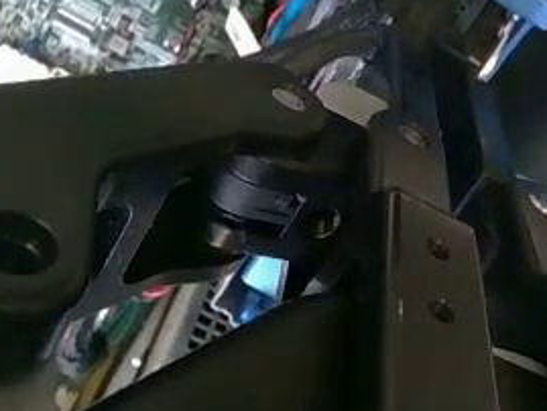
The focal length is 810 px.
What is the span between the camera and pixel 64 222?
7.8 cm

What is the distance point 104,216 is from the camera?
93mm

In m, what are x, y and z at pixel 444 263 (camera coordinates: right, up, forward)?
(0.019, -0.007, 0.091)

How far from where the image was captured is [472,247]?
0.096m

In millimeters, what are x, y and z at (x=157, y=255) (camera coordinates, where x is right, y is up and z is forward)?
(-15, -6, 109)

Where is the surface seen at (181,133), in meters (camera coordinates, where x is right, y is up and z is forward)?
(-0.010, 0.009, 0.096)

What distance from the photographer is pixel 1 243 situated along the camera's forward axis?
7.7 cm

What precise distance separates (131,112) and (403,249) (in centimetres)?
3.5

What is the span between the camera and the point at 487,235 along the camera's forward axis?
4.61 inches

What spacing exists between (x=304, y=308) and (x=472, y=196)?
0.149 feet

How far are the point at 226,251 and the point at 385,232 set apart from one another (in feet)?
0.093

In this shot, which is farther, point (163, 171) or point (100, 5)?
point (100, 5)

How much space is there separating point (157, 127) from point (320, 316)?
28mm

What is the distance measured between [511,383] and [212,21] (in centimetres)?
25.0

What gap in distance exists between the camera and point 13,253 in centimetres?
7.7

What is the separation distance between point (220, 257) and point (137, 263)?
0.012m

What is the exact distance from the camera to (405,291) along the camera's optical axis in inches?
3.34

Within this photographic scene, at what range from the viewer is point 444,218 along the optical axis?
0.098 m

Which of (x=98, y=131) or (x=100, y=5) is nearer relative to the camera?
(x=98, y=131)

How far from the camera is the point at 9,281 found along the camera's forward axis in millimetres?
72
